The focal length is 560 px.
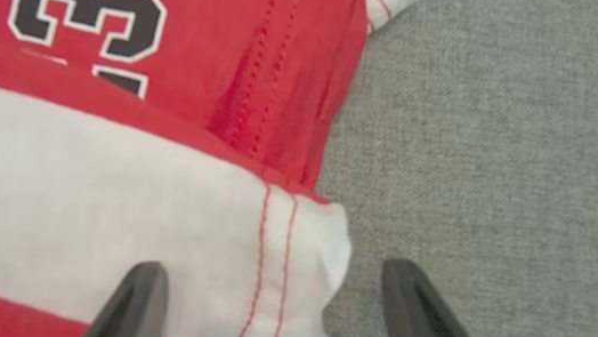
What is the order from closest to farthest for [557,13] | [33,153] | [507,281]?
[33,153]
[507,281]
[557,13]

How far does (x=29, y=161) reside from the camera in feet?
0.336

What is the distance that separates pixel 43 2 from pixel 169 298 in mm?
69

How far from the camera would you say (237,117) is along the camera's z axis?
12.0 centimetres

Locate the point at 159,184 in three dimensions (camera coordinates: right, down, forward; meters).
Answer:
(-0.026, 0.003, 0.103)

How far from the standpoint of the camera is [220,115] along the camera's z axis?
0.119 m

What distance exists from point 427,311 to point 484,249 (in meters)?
0.050

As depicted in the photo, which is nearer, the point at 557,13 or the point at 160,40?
the point at 160,40

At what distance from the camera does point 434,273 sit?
0.135 metres

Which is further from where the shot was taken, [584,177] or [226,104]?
[584,177]

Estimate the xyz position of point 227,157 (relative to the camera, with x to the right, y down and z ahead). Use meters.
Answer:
(-0.013, -0.002, 0.107)

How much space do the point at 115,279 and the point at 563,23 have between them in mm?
137

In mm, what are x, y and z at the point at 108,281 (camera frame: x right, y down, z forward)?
(-35, 21, 100)

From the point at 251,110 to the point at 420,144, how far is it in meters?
0.048

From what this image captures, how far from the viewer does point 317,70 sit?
5.04 inches

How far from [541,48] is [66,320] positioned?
13.8 cm

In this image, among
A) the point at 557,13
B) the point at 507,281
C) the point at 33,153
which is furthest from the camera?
the point at 557,13

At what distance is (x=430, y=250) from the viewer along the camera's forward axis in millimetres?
136

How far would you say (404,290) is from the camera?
98 mm

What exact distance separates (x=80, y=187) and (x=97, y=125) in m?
0.012

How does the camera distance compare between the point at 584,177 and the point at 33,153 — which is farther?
the point at 584,177

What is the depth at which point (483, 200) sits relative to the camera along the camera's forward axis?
0.143 meters

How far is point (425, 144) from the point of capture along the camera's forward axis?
0.478 feet
